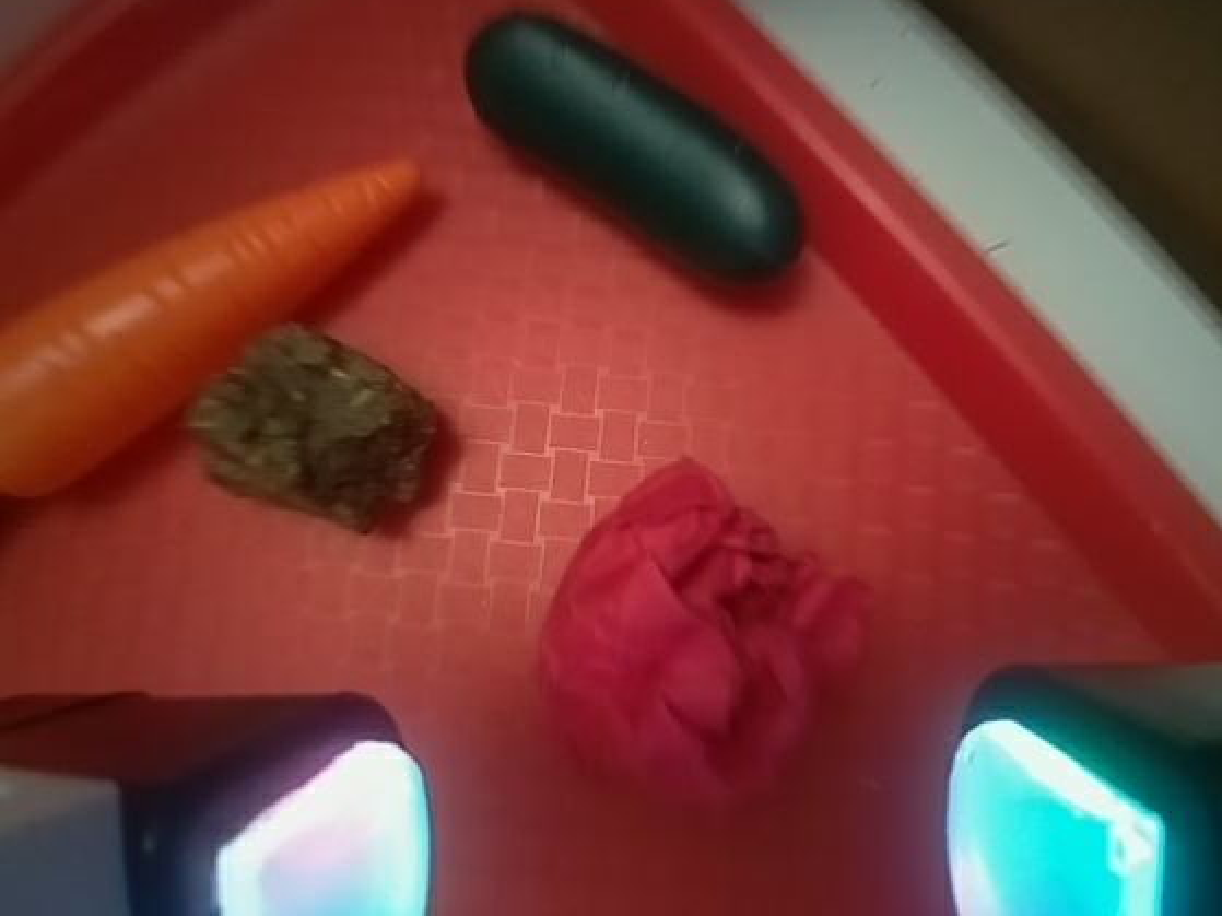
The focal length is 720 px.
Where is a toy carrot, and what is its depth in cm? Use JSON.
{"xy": [127, 342], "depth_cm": 12.0}
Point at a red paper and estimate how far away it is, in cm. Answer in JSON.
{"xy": [691, 641], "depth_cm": 9.2}
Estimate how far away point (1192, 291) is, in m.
0.148
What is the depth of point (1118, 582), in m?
0.133
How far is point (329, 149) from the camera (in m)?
0.146
